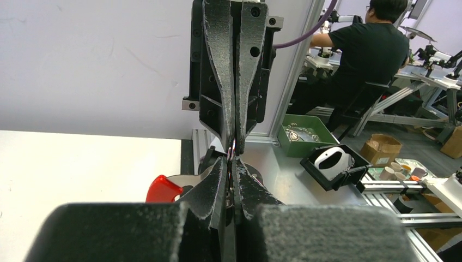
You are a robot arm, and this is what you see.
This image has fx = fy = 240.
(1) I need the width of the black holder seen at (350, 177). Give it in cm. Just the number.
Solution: 16.0
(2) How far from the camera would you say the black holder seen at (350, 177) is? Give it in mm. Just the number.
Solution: 709
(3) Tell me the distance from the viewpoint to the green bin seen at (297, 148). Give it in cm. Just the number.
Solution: 79.5
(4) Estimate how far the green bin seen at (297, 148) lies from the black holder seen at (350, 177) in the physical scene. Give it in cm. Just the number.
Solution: 18.1
